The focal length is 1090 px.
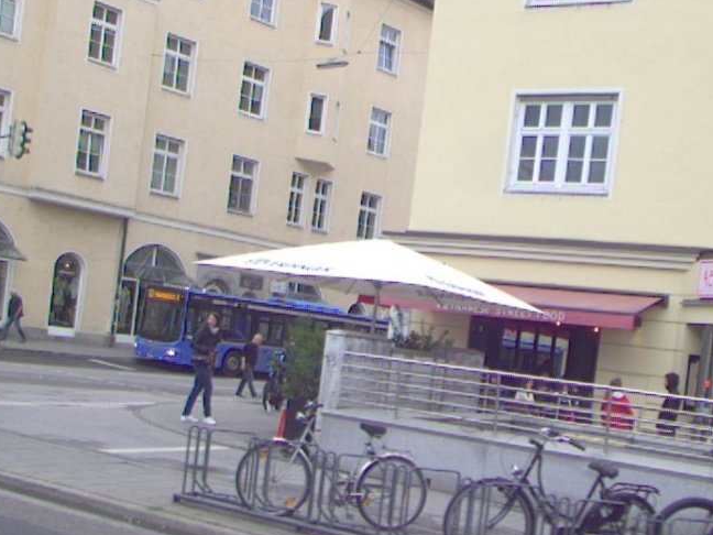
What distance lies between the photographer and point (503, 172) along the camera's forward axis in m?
22.6

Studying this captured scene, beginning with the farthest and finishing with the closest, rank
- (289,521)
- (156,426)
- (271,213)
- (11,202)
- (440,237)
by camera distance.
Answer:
(271,213)
(11,202)
(440,237)
(156,426)
(289,521)

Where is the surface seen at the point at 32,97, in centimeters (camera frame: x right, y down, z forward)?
(-1119, -561, 3906)

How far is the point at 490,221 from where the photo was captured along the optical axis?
2258 cm

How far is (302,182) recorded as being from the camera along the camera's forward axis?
48.7m

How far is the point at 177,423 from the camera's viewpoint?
16.8 meters

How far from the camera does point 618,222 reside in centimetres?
2097

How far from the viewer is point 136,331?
140 ft

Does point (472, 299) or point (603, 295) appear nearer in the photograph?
point (472, 299)

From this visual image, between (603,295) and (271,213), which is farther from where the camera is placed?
(271,213)

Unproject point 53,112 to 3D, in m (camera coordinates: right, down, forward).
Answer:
(-10.48, -5.11, 39.00)

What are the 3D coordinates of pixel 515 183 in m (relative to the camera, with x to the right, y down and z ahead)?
(3.31, -1.65, 22.52)

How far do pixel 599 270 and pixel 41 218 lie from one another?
2433 cm

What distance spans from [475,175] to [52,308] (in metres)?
21.8

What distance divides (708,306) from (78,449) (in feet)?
38.5

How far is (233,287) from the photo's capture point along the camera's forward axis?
4549 cm

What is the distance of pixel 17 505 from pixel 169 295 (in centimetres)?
2913

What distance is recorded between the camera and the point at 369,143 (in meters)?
50.8

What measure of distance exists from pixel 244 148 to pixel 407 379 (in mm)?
31898

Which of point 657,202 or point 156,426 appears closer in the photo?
point 156,426

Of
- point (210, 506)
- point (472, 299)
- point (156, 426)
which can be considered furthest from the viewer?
point (472, 299)

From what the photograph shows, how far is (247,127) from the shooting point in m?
45.8

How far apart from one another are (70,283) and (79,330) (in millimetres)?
8328
